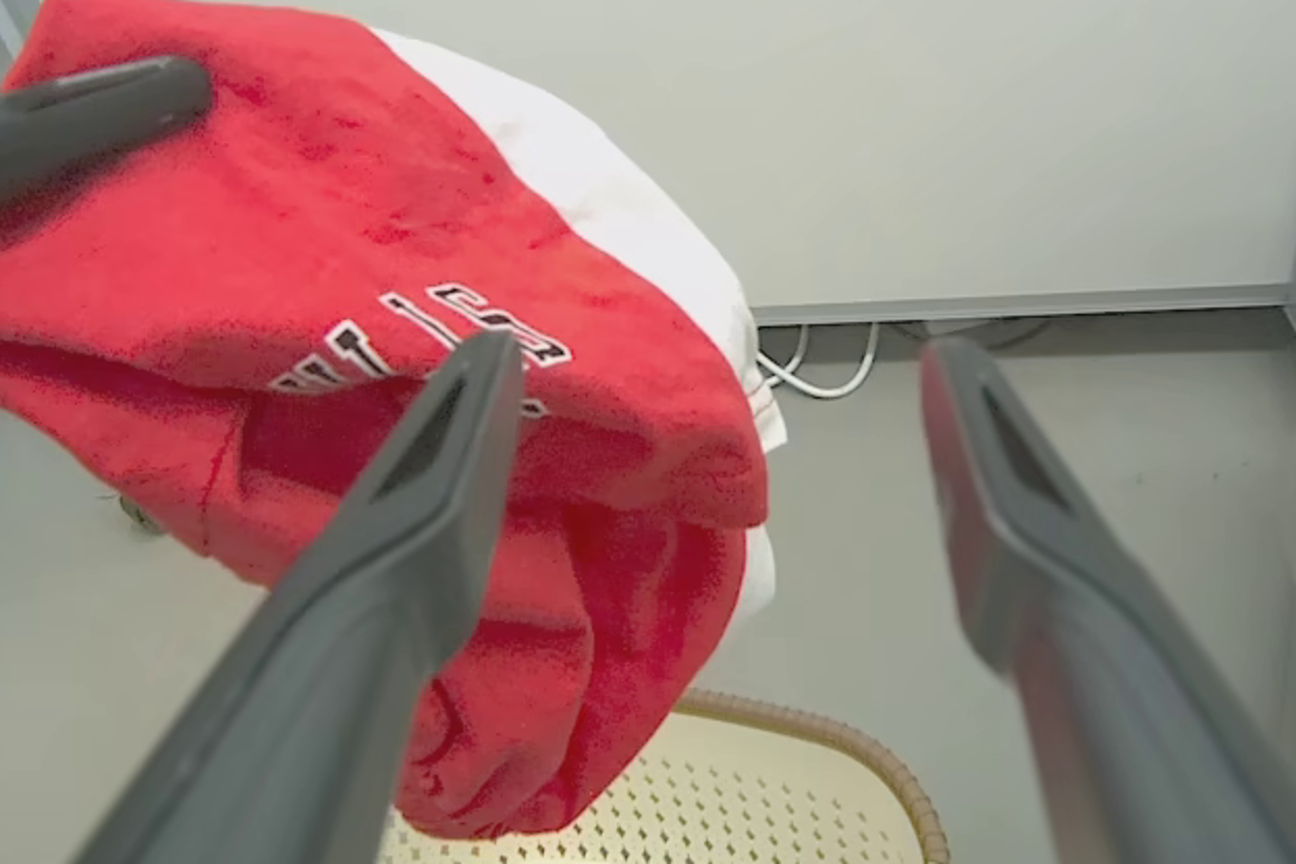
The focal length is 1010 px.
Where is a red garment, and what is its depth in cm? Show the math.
Position in the image: (206, 304)
Edges: (189, 543), (519, 180)
Apparent span = √((519 − 189)² + (543 − 180)²) = 491 px
Physical span ≈ 7.4 cm
Distance from the camera = focal length × physical span ÷ apparent span = 1010 × 7.4 ÷ 491 = 15.2 cm
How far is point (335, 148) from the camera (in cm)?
16.4
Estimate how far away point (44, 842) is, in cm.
64.6
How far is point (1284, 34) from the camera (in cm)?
65.1
